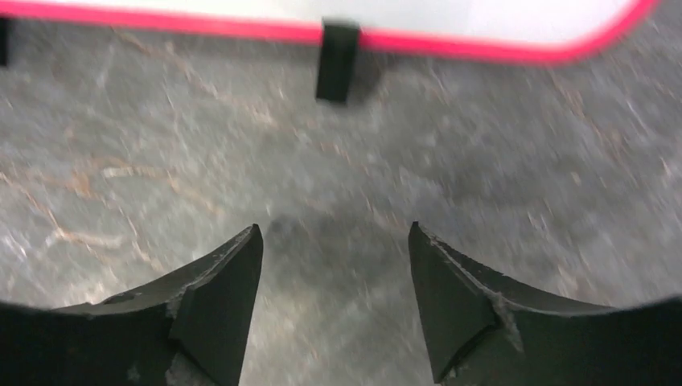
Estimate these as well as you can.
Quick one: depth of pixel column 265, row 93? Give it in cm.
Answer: From the viewpoint of this photo, pixel column 265, row 93 is 16 cm away.
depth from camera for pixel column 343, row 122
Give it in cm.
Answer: The depth of pixel column 343, row 122 is 15 cm.
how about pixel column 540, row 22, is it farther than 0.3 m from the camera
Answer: No
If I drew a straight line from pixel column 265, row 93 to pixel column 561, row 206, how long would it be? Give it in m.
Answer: The actual distance between pixel column 265, row 93 and pixel column 561, row 206 is close to 0.14 m.
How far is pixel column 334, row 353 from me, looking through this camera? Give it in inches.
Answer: The depth of pixel column 334, row 353 is 7 in.
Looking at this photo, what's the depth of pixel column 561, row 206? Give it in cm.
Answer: The range from the camera to pixel column 561, row 206 is 15 cm.
